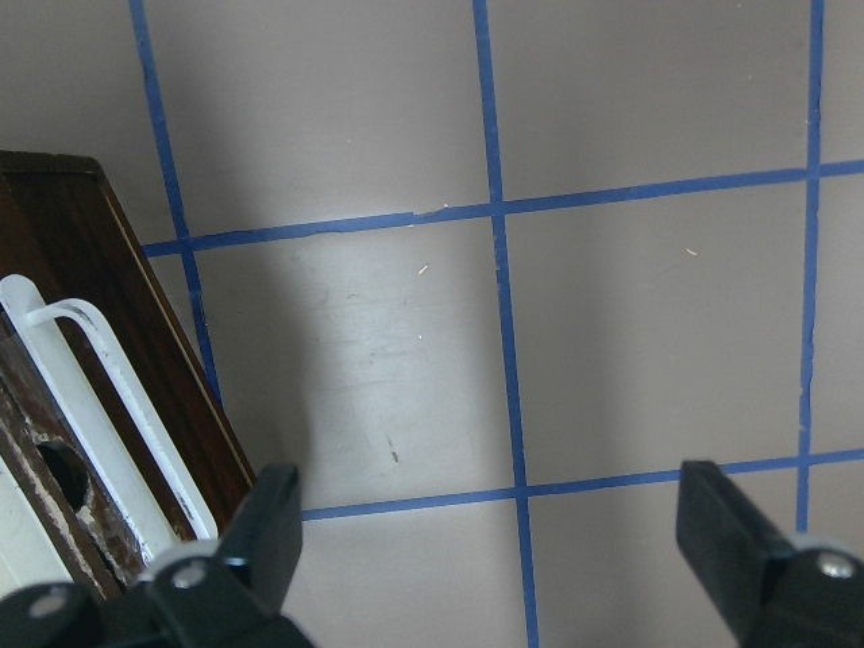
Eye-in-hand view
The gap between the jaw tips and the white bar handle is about 0.274 m.
